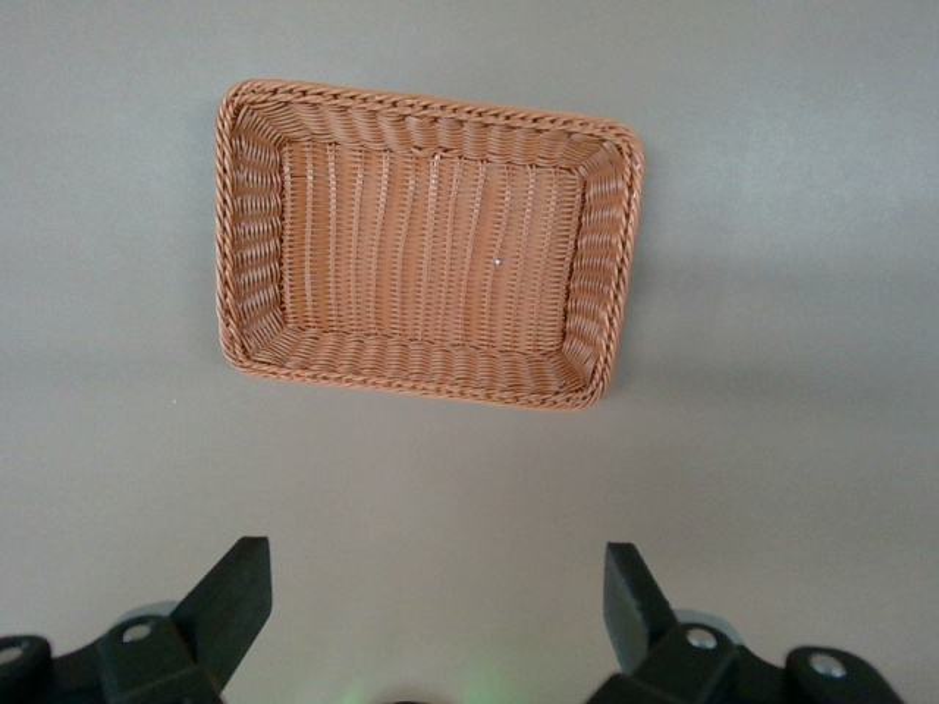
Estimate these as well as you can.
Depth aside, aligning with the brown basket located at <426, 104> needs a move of 3 centimetres to the left and 24 centimetres up.
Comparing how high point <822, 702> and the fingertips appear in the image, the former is lower.
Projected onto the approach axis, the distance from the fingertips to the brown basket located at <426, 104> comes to 30 centimetres.
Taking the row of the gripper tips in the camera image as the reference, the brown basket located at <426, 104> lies above it.
